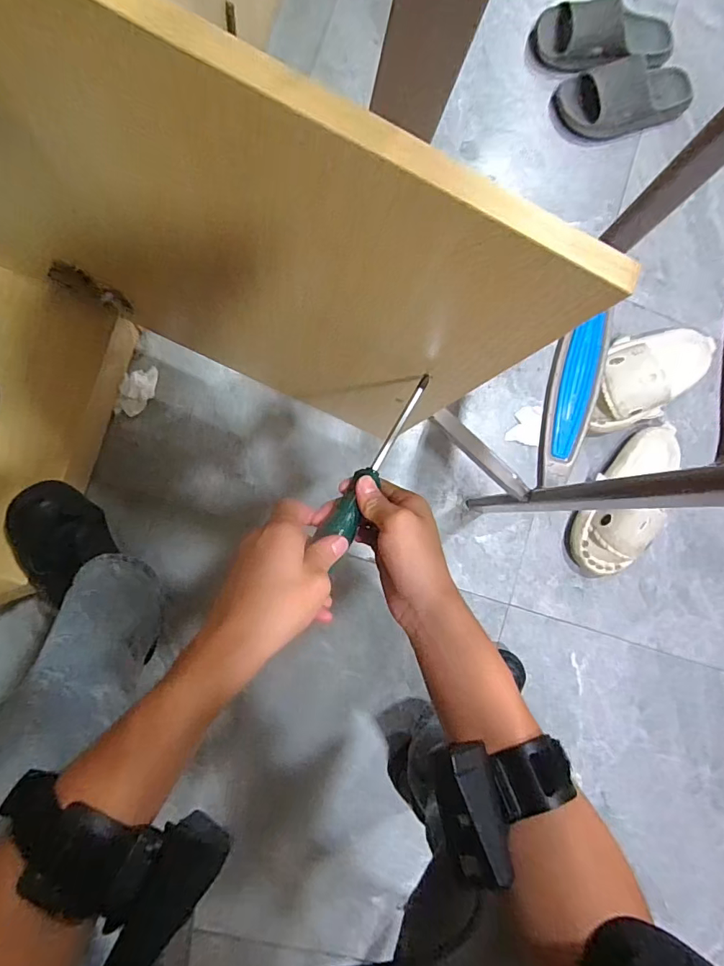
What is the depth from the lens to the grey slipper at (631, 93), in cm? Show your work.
Edges: (558, 119), (688, 76)
Physical size across the line of sight: about 24.9 cm
Apparent size = sqrt((688 - 558)^2 + (119 - 76)^2) = 137 px
Focal length: about 480 px
Distance = focal length * physical size / apparent size = 480 * 24.9 / 137 = 87.2 cm
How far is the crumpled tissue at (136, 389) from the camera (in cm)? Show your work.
Edges: (143, 369), (130, 417)
Physical size across the line of sight: about 7.6 cm
Apparent size = sqrt((143 - 130)^2 + (417 - 369)^2) = 50 px
Distance = focal length * physical size / apparent size = 480 * 7.6 / 50 = 73.0 cm
